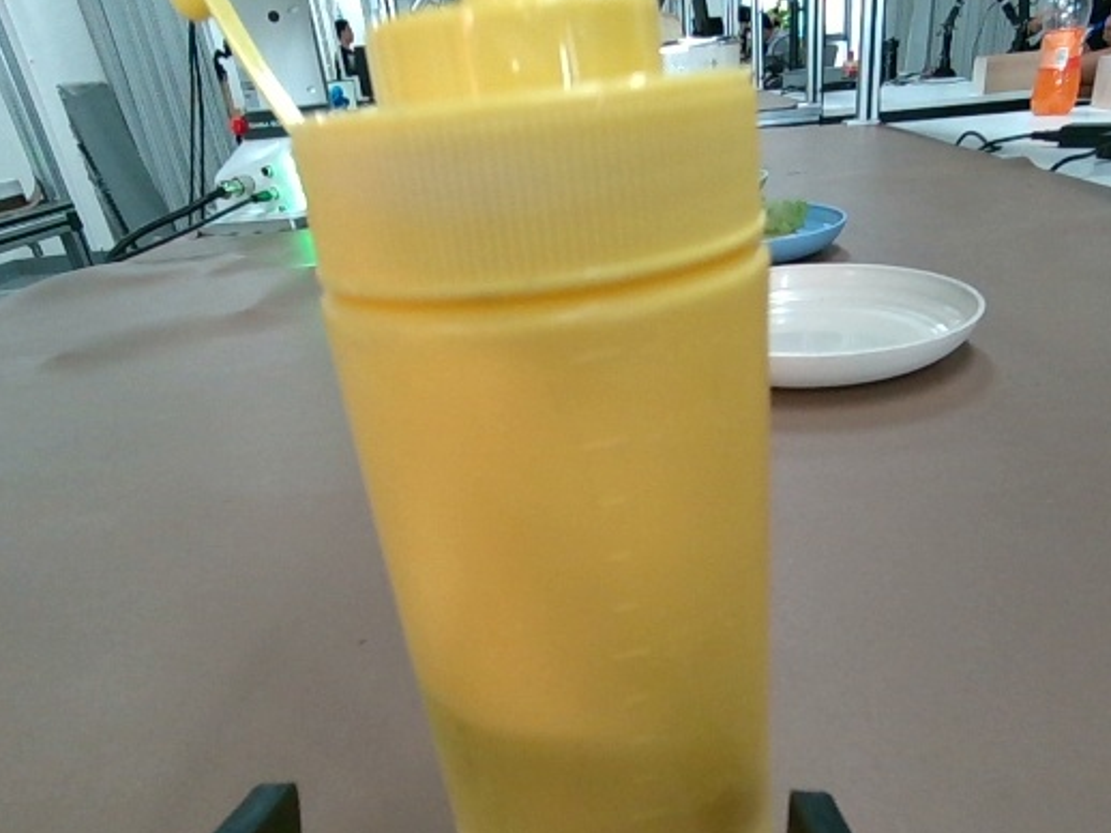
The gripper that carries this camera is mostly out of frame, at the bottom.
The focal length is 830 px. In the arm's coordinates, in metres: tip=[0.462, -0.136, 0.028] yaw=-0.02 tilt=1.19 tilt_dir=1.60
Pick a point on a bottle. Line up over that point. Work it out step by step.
Bottle: pixel (545, 310)
Where the gripper would land: (551, 808)
Gap right in the image ≈ 0.015 m
Gap up in the image ≈ -0.024 m (as if seen from straight overhead; perspective puts the point's pixel above the landing spot)
Image right, in the arm's axes = (cos(yaw), sin(yaw)) = (cos(-0.02), sin(-0.02)) = (1.000, -0.020)
Image up, in the arm's axes = (-sin(yaw), cos(yaw)) = (0.020, 1.000)
Move = gap right × image right + gap up × image up = 0.015 × (1.000, -0.020) + (-0.024) × (0.020, 1.000) = (0.015, -0.024) m
Target = tip + move = (0.462, -0.136) + (0.015, -0.024) = (0.477, -0.160) m
Distance to move = √(0.015² + (-0.024)²) = 0.028 m
Already lined up (within 0.02 m)? 0.028 ≥ 0.02, so no
